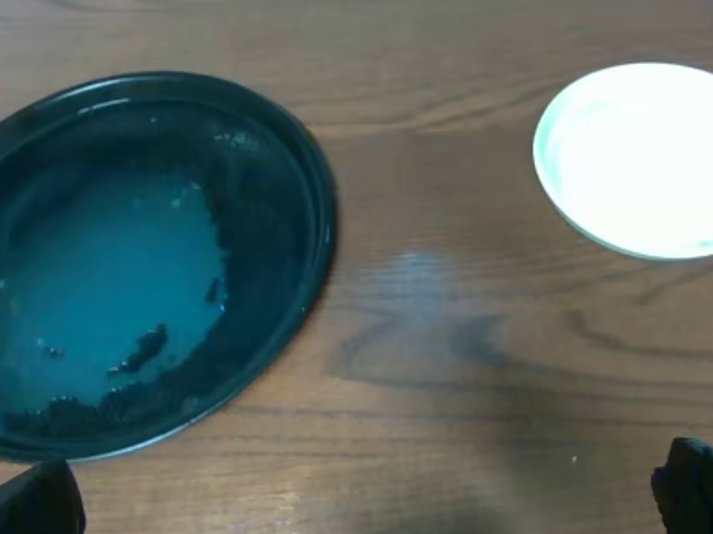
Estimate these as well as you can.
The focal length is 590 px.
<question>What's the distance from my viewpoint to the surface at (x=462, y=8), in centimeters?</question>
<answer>About 59.5 centimeters.</answer>
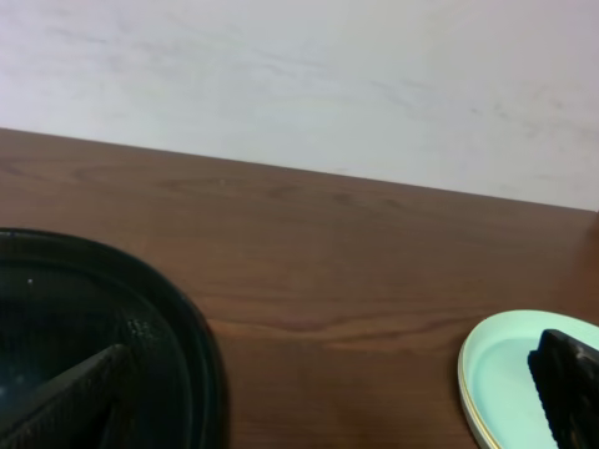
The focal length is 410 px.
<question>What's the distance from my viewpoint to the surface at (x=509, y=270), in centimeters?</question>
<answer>About 45.8 centimeters.</answer>
